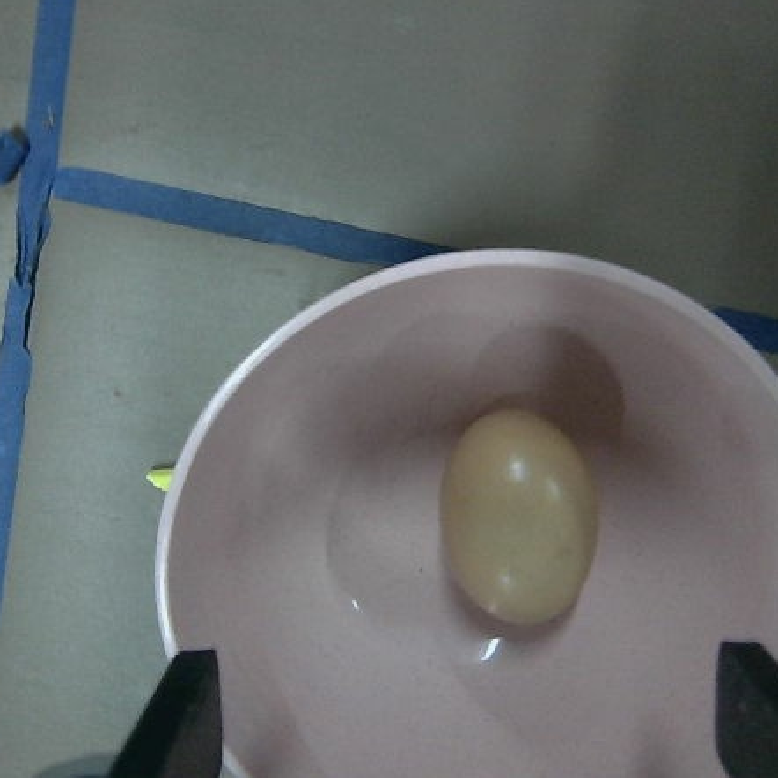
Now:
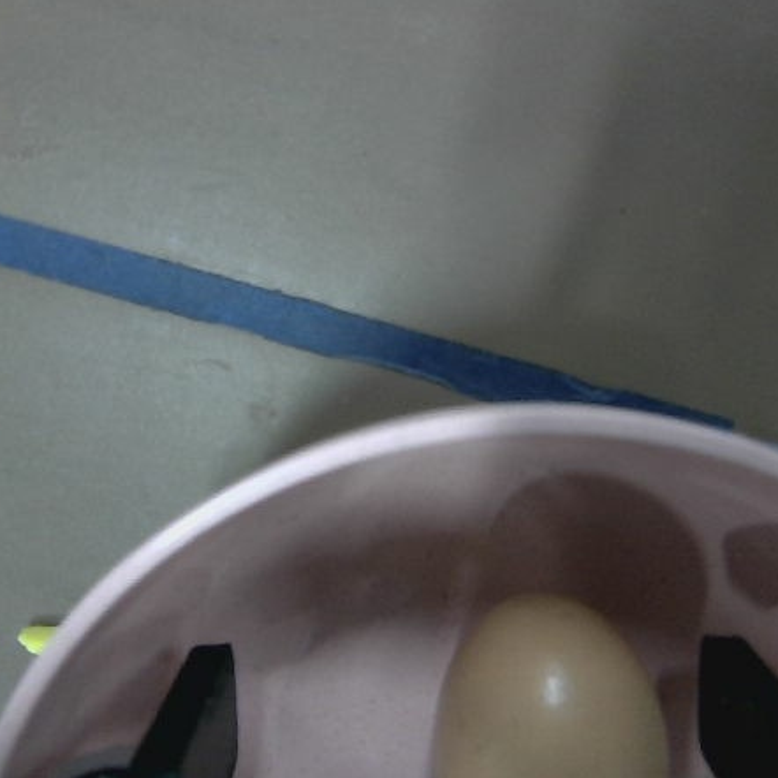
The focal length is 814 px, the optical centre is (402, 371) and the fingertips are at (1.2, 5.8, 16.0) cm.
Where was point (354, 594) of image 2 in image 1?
[378, 428]
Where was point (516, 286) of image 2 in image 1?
[481, 202]
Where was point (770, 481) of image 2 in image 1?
[641, 298]
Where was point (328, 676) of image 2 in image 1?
[364, 489]
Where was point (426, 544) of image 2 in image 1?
[427, 389]
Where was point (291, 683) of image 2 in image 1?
[339, 494]
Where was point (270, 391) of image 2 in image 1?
[312, 289]
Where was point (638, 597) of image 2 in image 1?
[576, 415]
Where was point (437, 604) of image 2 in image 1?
[437, 433]
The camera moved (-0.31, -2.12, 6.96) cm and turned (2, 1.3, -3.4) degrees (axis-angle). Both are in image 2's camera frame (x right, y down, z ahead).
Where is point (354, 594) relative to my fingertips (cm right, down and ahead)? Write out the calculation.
Match in image 1: (378, 428)
Lens distortion: small
Without the rotation = (378, 428) rotated by (-2, -1.3, 3.4) degrees = (355, 455)
Disparity in y = 455 − 594 = -139 px
Pixels from centre = 455 − 371 = 84 px
Depth = (focal length × move down − pixels from centre × move ahead) / disparity = (814 × (-2.12) − 84 × 6.96) / (-139) = (-1725.68 − 584.64) / (-139) = -2310.32 / (-139) = 16.6 cm
Right of the camera = (x − centre x) × depth / focal length = (354 − 402) × 16.6 / 814 = -1.0 cm
Down from the camera = (y − centre y) × depth / focal length = (594 − 371) × 16.6 / 814 = 4.5 cm
From the fingertips = (right, down, depth) − fingertips = (-1.0, 4.5, 16.6) − (1.2, 5.8, 16.0) = (-2.2, -1.3, 0.6) cm
If I closed now, would that point be between the fingertips? maybe
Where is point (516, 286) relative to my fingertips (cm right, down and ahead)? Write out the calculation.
Match in image 1: (481, 202)
Lens distortion: small
Without the rotation = (481, 202) rotated by (-2, -1.3, 3.4) degrees = (471, 236)
Disparity in y = 236 − 286 = -50 px
Pixels from centre = 236 − 371 = -135 px
Depth = (focal length × move down − pixels from centre × move ahead) / disparity = (814 × (-2.12) − (-135) × 6.96) / (-50) = (-1725.68 − (-939.6)) / (-50) = -786.08 / (-50) = 15.7 cm
Right of the camera = (x − centre x) × depth / focal length = (516 − 402) × 15.7 / 814 = 2.2 cm
Down from the camera = (y − centre y) × depth / focal length = (286 − 371) × 15.7 / 814 = -1.6 cm
From the fingertips = (right, down, depth) − fingertips = (2.2, -1.6, 15.7) − (1.2, 5.8, 16.0) = (1.0, -7.4, -0.3) cm
If I closed now, would that point be between the fingertips? no
